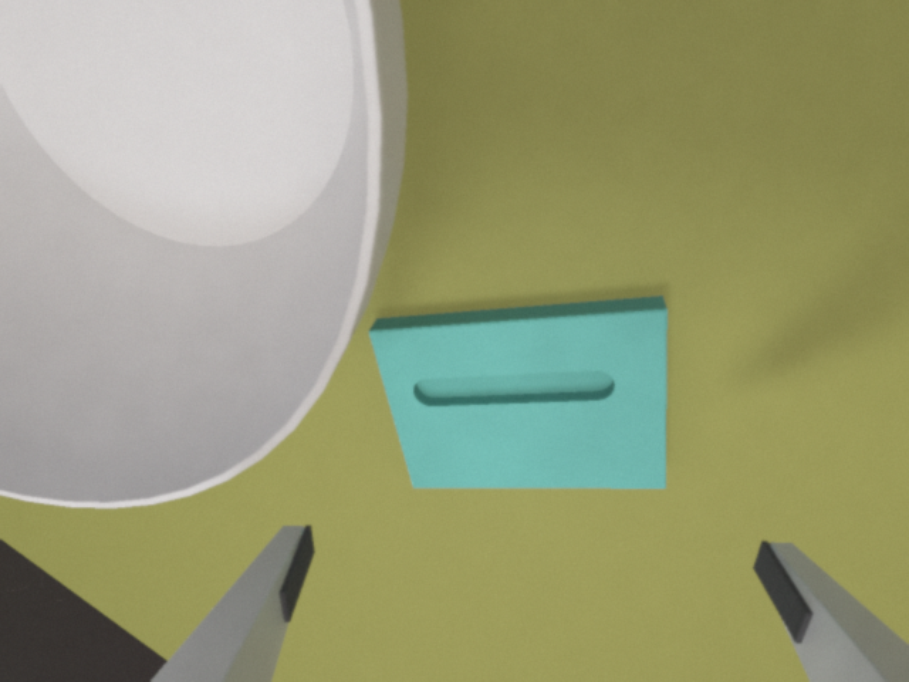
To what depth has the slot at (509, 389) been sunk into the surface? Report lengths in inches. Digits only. 0.2
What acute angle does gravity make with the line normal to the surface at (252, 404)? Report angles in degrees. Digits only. 77
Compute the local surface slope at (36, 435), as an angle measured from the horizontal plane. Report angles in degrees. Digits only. 80
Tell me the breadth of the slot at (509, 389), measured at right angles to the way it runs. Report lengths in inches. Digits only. 0.4
